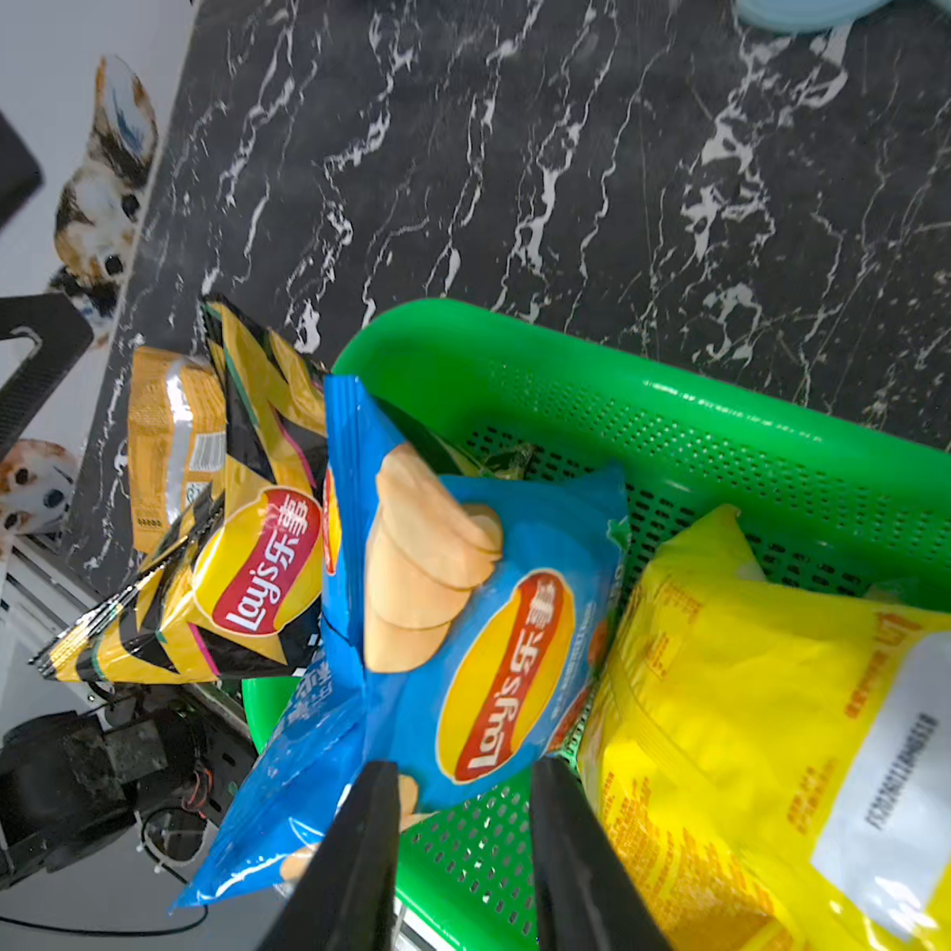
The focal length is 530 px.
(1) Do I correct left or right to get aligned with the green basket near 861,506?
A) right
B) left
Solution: A) right
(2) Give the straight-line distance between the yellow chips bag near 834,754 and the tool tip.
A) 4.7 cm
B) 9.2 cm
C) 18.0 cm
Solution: B) 9.2 cm
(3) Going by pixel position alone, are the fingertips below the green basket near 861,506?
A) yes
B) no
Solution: A) yes
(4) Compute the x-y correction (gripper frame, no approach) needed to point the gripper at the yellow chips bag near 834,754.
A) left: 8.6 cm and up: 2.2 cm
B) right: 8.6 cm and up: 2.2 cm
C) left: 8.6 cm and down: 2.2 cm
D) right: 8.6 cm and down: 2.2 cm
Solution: D) right: 8.6 cm and down: 2.2 cm
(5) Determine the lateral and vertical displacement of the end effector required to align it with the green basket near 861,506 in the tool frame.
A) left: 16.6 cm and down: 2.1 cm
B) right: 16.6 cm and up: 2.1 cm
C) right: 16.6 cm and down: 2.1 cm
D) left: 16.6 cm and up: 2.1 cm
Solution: C) right: 16.6 cm and down: 2.1 cm
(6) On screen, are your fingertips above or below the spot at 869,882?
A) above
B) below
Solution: A) above
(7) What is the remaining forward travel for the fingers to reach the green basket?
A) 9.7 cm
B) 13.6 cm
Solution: B) 13.6 cm
